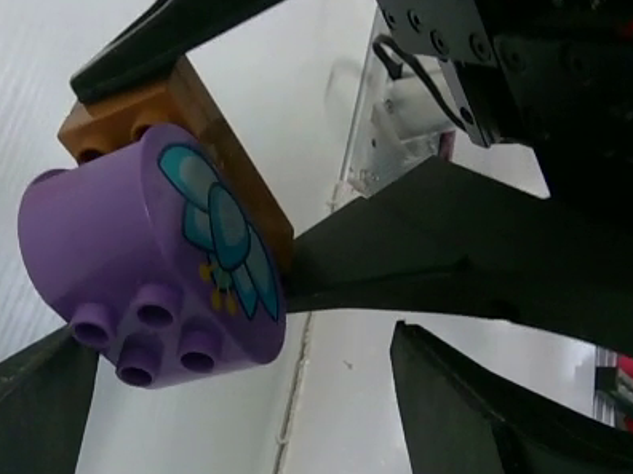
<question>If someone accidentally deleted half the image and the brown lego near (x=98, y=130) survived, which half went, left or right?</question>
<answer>Right</answer>
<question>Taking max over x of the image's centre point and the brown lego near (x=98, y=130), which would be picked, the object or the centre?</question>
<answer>The centre</answer>
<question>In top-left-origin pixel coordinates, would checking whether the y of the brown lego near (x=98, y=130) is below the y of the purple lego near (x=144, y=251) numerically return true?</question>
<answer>Yes</answer>
